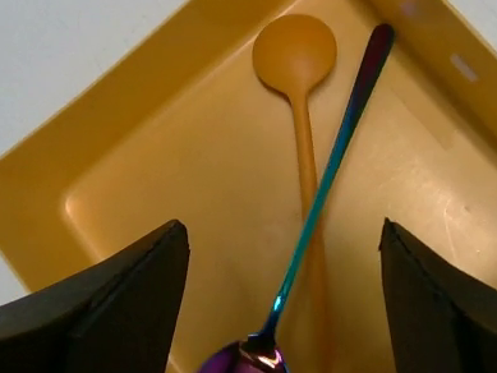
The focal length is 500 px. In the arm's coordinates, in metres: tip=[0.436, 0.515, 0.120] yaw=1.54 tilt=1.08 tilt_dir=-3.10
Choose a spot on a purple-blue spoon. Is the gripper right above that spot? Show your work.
Purple-blue spoon: pixel (330, 169)
Where the gripper would land: (315, 245)
Gap right in the picture ≈ 0.007 m
Gap up in the picture ≈ 0.035 m
Picture right, in the arm's axes = (cos(yaw), sin(yaw)) = (cos(1.54), sin(1.54)) = (0.031, 1.000)
Picture up, in the arm's axes = (-sin(yaw), cos(yaw)) = (-1.000, 0.031)
Move = gap right · picture right + gap up · picture up = 0.007 · (0.031, 1.000) + 0.035 · (-1.000, 0.031) = (-0.035, 0.008) m
Target = tip + move = (0.436, 0.515) + (-0.035, 0.008) = (0.401, 0.523) m
Length of the move = √((-0.035)² + 0.008²) = 0.036 m
Lined up (within 0.02 m)? 0.036 ≥ 0.02, so no
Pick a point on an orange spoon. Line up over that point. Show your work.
Orange spoon: pixel (295, 55)
Where the gripper would land: (315, 245)
Gap right in the picture ≈ -0.009 m
Gap up in the picture ≈ 0.091 m
Picture right, in the arm's axes = (cos(yaw), sin(yaw)) = (cos(1.54), sin(1.54)) = (0.031, 1.000)
Picture up, in the arm's axes = (-sin(yaw), cos(yaw)) = (-1.000, 0.031)
Move = gap right · picture right + gap up · picture up = -0.009 · (0.031, 1.000) + 0.091 · (-1.000, 0.031) = (-0.091, -0.006) m
Target = tip + move = (0.436, 0.515) + (-0.091, -0.006) = (0.345, 0.509) m
Length of the move = √((-0.091)² + (-0.006)²) = 0.091 m
Lined up already (within 0.02 m)? 0.091 ≥ 0.02, so no
